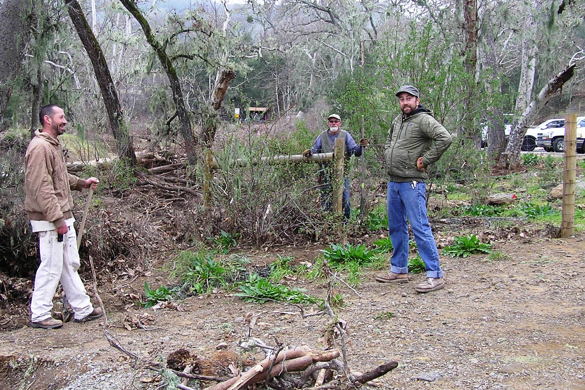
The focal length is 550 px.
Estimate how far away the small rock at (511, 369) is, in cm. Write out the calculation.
Edge pixels: (499, 370), (521, 367)
Actual span ≈ 15.3 cm
Span in pixels = √((521 − 499)² + (370 − 367)²) = 22 px
Depth = focal length × actual span ÷ span in pixels = 550 × 15.3 ÷ 22 = 382.5 cm
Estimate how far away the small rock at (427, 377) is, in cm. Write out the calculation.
Edge pixels: (410, 377), (440, 377)
Actual span ≈ 19.9 cm
Span in pixels = 440 − 410 = 30 px
Depth = focal length × actual span ÷ span in pixels = 550 × 19.9 ÷ 30 = 364.8 cm
